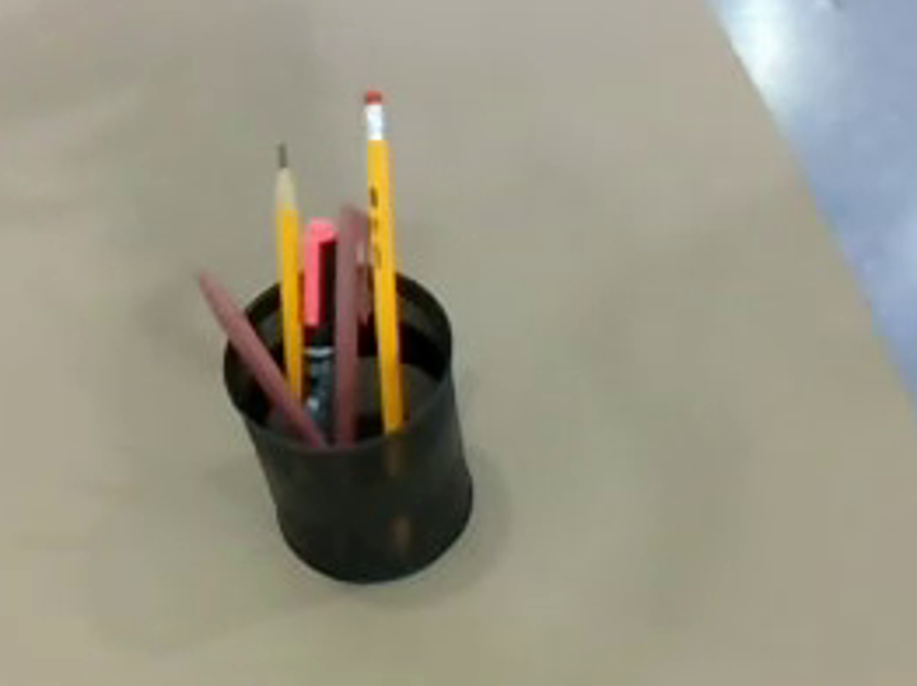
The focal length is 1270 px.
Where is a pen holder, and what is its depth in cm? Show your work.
Pixel: (372, 509)
Opposite edges: (268, 479), (457, 405)
Size in the image = sqrt((457 - 268)^2 + (479 - 405)^2) = 203 px
True size: about 7.4 cm
Distance from the camera = focal length * true size / size in the image = 1270 * 7.4 / 203 = 46.3 cm
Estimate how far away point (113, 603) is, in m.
0.517
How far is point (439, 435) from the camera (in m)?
0.455
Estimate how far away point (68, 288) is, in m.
0.614
